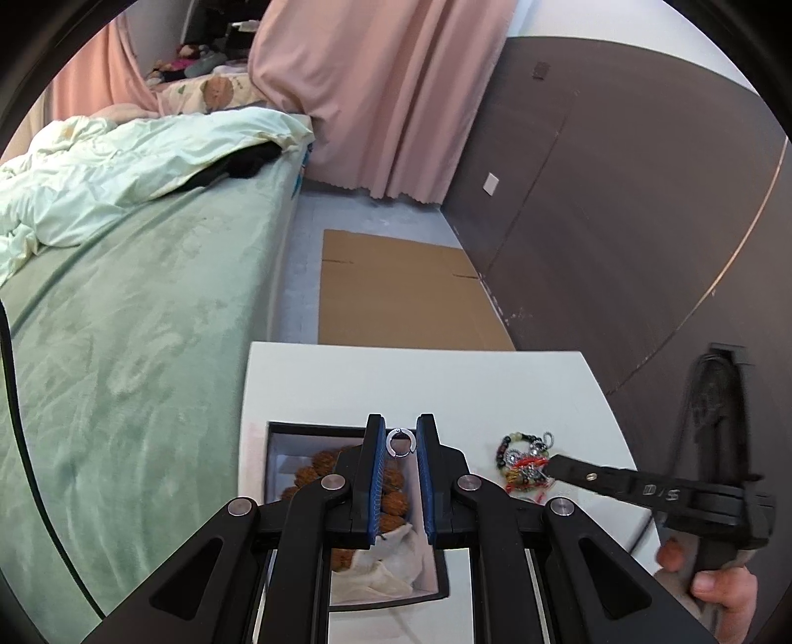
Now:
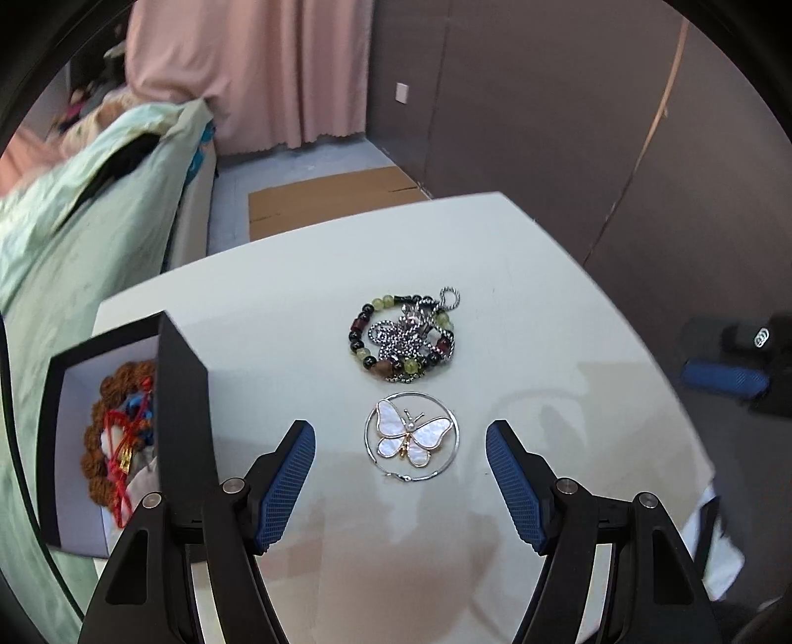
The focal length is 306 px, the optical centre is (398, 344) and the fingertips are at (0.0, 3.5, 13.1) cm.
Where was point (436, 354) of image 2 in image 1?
[543, 478]
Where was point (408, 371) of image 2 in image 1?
[530, 486]
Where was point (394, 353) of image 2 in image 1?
[523, 473]
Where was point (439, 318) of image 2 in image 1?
[544, 454]
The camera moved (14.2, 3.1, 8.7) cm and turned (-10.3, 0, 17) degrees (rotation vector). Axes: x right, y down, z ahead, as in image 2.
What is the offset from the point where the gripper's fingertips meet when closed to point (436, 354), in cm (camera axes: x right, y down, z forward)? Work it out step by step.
Match in image 1: (543, 478)
Lens distortion: too large to triangulate
Depth by eye ≈ 17.6 cm
Right of the camera = (x − centre x) × depth / focal length = (436 − 398) × 17.6 / 306 = 2.2 cm
Down from the camera = (y − centre y) × depth / focal length = (354 − 344) × 17.6 / 306 = 0.6 cm
Offset = (right, down, depth) − fingertips = (2.2, 0.6, 17.6) − (0.0, 3.5, 13.1) = (2.2, -2.9, 4.5) cm
Between the fingers? no
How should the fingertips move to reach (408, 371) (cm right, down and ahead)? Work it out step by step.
Match in image 1: (530, 486)
Lens distortion: too large to triangulate
Depth by eye ≈ 17.0 cm
Right of the camera = (x − centre x) × depth / focal length = (408 − 398) × 17.0 / 306 = 0.6 cm
Down from the camera = (y − centre y) × depth / focal length = (371 − 344) × 17.0 / 306 = 1.5 cm
Offset = (right, down, depth) − fingertips = (0.6, 1.5, 17.0) − (0.0, 3.5, 13.1) = (0.6, -2.0, 3.9) cm
Between the fingers? no
